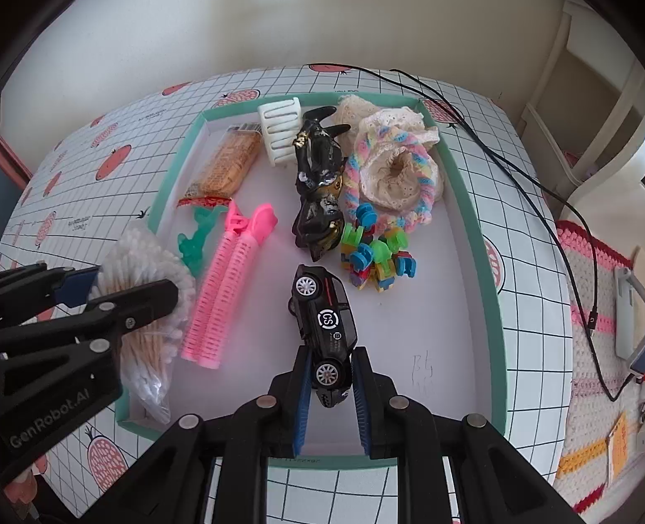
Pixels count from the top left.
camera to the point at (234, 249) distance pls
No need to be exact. 151 millimeters or so.
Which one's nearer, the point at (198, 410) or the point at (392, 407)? Should be the point at (392, 407).
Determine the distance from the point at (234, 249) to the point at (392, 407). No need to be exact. Best guess: 123 millimeters.
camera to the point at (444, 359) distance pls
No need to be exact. 136 millimeters from the camera.
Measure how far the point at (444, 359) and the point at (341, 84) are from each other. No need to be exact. roughly 340 millimeters
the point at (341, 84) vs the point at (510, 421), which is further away I think the point at (341, 84).
